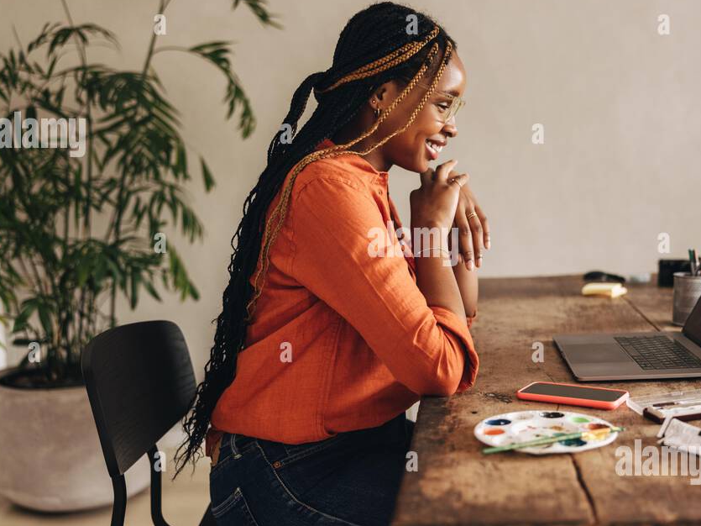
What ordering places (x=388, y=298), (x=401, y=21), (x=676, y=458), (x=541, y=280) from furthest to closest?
(x=541, y=280) → (x=401, y=21) → (x=388, y=298) → (x=676, y=458)

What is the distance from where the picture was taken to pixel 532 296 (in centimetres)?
214

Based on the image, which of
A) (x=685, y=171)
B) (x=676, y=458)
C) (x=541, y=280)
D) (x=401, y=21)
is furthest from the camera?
(x=685, y=171)

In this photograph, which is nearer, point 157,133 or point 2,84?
point 157,133

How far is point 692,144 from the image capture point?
9.54 ft

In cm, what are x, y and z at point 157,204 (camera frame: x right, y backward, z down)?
(-75, -314, -23)

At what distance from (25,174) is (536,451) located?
2.26 m

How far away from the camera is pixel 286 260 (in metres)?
1.19

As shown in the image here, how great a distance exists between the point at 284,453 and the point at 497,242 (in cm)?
200

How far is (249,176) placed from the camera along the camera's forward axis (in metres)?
3.14

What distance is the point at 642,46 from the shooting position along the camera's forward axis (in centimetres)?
290

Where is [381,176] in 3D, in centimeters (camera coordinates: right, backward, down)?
(5, -129, -14)

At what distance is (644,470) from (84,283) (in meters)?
2.11

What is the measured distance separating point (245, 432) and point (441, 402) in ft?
1.02

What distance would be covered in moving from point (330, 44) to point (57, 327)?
144 cm

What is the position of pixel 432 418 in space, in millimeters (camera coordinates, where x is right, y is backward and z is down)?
(113, -1069, 213)

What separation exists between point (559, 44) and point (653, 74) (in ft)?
1.22

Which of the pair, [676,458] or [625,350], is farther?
[625,350]

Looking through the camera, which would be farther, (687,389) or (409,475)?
(687,389)

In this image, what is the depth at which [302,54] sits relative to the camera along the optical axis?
10.0 feet

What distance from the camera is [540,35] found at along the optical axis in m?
2.94

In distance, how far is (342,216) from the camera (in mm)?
1115

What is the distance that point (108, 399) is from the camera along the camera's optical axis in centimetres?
125
